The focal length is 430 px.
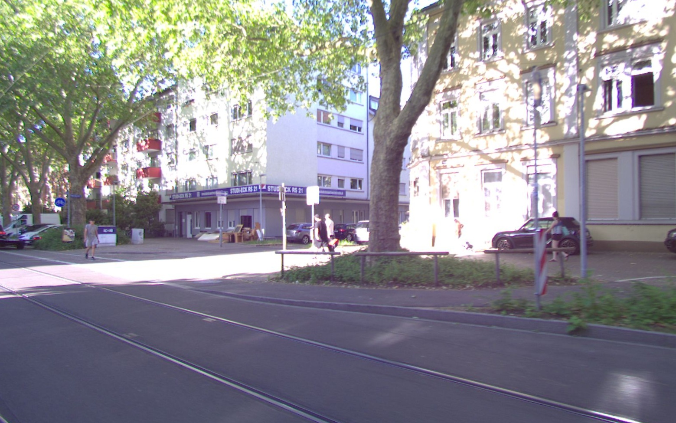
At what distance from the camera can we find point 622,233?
17354mm

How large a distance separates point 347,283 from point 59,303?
236 inches

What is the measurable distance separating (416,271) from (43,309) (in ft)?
24.5

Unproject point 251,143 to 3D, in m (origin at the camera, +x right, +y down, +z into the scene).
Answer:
(-6.93, -5.32, 34.89)

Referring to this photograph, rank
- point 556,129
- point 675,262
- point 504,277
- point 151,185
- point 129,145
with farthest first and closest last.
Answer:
point 129,145
point 151,185
point 556,129
point 675,262
point 504,277

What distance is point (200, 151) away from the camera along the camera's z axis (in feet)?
132

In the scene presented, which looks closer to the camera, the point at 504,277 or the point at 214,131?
the point at 504,277

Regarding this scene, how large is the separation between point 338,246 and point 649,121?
13163 mm

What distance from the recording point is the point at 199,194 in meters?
37.1

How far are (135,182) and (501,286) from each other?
48.6m

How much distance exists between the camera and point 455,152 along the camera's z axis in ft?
73.8

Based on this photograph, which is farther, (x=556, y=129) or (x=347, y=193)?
(x=347, y=193)

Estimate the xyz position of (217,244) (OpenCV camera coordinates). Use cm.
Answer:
(-885, 238, 3199)

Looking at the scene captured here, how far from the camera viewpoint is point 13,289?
10529 millimetres

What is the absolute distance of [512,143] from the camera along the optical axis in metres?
20.4

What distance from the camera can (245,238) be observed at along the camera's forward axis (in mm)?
31904

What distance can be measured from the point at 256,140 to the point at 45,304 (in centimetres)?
2700

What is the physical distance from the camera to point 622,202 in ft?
56.9

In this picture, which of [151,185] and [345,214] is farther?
[151,185]

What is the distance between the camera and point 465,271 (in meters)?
10.4

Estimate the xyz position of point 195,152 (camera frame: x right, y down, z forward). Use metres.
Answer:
(-13.42, -5.38, 40.94)

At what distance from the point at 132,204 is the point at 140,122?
15662mm

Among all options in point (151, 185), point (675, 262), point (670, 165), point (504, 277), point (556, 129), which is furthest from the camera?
point (151, 185)
